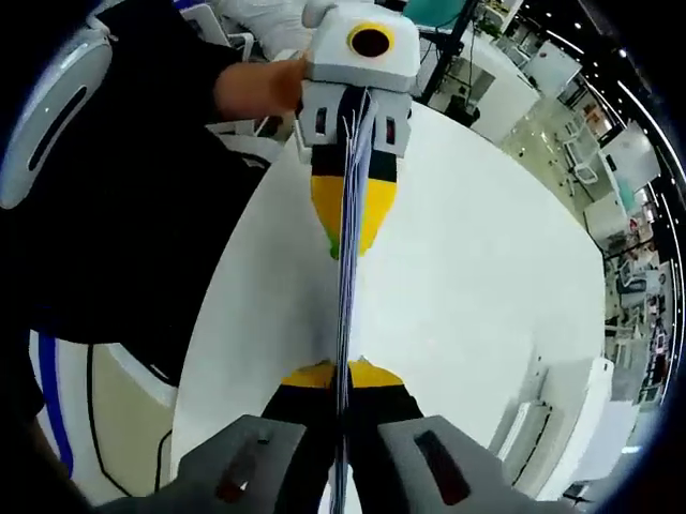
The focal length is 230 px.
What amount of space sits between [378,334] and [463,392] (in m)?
0.173

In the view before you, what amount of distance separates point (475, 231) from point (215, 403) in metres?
0.469

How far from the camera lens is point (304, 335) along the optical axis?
25.8 centimetres

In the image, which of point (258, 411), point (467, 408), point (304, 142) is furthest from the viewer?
point (467, 408)

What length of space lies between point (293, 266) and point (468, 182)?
0.349 metres

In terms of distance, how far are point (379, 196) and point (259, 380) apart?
0.807 ft

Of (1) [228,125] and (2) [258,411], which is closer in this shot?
(2) [258,411]

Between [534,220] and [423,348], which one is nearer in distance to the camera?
[423,348]

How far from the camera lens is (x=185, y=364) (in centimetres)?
22.2

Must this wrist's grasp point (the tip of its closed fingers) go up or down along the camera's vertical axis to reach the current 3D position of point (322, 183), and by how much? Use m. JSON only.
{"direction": "up", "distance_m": 0.099}

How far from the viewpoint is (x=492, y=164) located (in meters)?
0.393

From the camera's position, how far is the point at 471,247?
1.062 ft

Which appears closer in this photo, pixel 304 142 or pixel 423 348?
pixel 304 142

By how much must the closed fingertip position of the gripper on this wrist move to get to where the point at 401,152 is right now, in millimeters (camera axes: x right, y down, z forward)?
(28, -126, 5)

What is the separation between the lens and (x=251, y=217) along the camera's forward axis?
287 millimetres

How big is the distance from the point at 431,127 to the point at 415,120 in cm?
3.8

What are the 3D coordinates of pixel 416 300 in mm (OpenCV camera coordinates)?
(100, 53, 289)

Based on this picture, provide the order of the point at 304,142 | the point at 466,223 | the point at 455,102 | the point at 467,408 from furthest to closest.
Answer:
1. the point at 455,102
2. the point at 466,223
3. the point at 467,408
4. the point at 304,142

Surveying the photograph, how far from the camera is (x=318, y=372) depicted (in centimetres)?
9.3

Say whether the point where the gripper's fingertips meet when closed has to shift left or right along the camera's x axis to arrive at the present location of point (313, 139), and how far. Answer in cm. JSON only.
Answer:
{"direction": "left", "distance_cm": 2.9}

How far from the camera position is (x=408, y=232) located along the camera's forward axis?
1.027 feet

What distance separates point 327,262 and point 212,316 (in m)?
0.165

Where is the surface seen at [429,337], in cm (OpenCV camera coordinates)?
(11.8, 10.5, 27.8)

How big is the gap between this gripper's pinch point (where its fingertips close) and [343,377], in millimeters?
43

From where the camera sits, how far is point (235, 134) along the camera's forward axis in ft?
1.976

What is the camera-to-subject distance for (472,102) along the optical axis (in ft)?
4.031

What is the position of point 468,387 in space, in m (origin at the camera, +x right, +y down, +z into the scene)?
(0.194, 0.193, 0.264)
